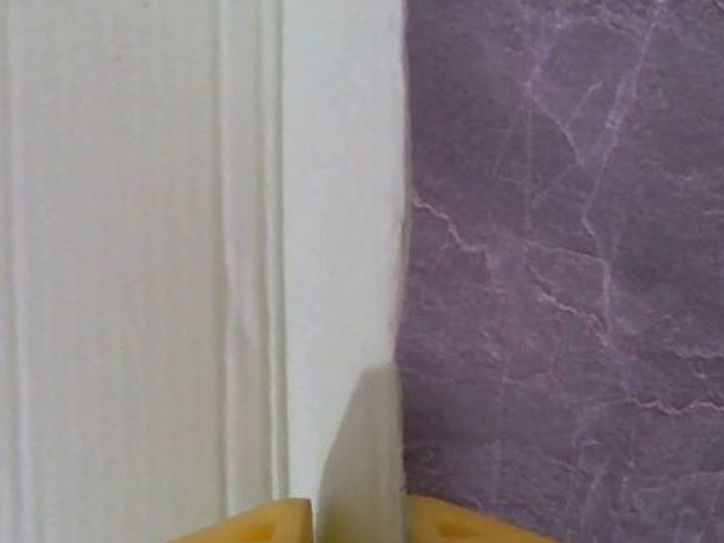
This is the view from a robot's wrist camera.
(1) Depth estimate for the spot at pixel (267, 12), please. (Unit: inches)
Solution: About 4 inches.
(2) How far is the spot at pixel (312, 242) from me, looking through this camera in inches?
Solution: About 4 inches.
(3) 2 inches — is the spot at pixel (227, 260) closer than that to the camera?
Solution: No.
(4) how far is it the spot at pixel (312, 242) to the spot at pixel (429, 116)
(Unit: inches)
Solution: About 1 inch.
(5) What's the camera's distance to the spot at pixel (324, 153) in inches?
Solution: About 4 inches.
